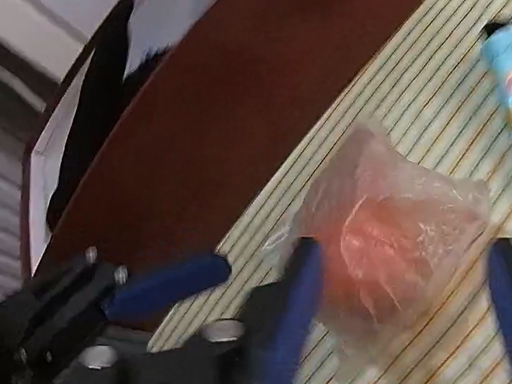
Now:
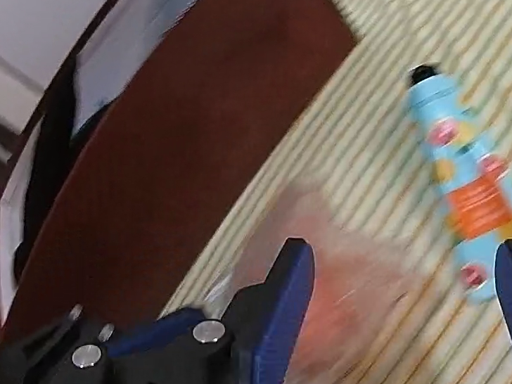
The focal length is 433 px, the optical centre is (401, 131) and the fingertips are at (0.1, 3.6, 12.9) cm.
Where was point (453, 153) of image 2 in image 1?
out of view
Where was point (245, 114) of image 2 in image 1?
[308, 64]
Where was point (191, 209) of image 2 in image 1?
[249, 153]
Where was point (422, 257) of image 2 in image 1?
[495, 199]
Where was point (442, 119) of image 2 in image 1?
out of view
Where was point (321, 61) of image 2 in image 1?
[388, 15]
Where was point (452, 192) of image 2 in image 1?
out of view
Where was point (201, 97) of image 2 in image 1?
[262, 46]
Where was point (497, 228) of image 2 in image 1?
out of view
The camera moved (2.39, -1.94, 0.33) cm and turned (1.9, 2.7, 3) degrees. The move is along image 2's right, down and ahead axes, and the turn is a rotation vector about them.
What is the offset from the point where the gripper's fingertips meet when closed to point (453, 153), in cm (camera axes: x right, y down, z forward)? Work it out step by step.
Match in image 1: out of view, so can't triangulate
Depth ~ 17.8 cm
Right of the camera = (x - centre x) * depth / focal length = (453 - 401) * 17.8 / 433 = 2.1 cm
Down from the camera = (y - centre y) * depth / focal length = (153 - 131) * 17.8 / 433 = 0.9 cm
Offset = (right, down, depth) - fingertips = (2.1, 0.9, 17.8) - (0.1, 3.6, 12.9) = (2.0, -2.7, 4.9) cm
Between the fingers? no
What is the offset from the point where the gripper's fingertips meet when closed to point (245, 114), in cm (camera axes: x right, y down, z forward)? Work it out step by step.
Match in image 1: (308, 64)
Lens distortion: too large to triangulate
Depth ~ 22.2 cm
Right of the camera ~ -8.4 cm
Down from the camera ~ -0.9 cm
Offset = (right, down, depth) - fingertips = (-8.4, -0.9, 22.2) - (0.1, 3.6, 12.9) = (-8.5, -4.5, 9.3) cm
Between the fingers? no
